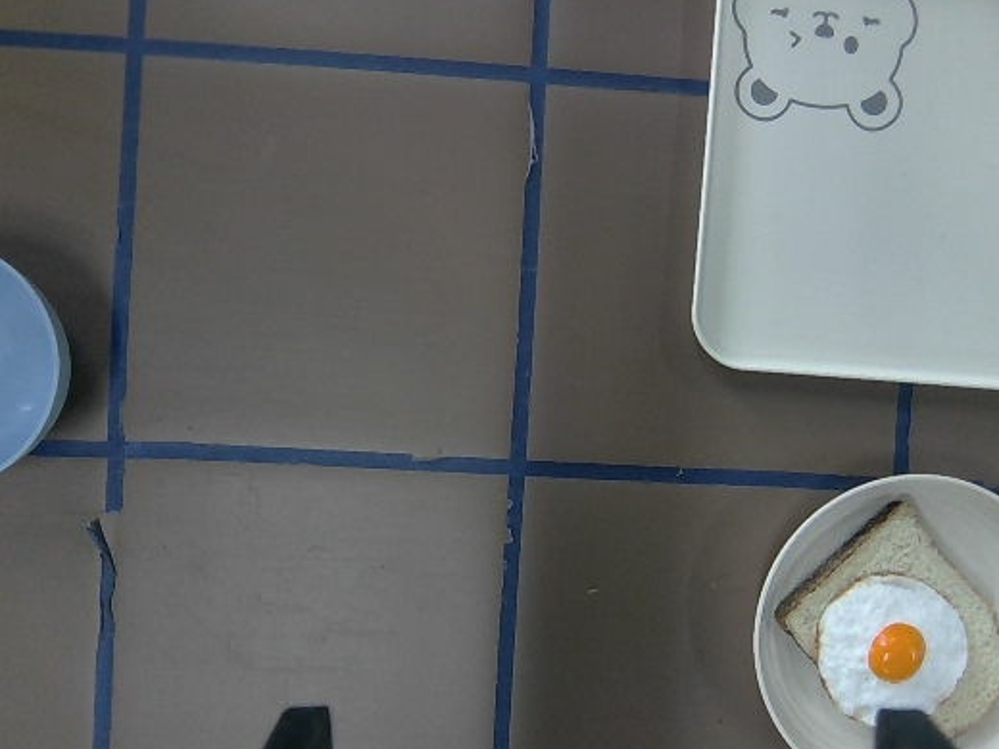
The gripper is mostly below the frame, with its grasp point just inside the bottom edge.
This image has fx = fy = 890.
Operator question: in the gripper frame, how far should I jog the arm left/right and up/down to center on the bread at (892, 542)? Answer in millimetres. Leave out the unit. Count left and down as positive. (-209, 63)
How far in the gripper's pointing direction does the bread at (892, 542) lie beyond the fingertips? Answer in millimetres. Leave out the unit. 375
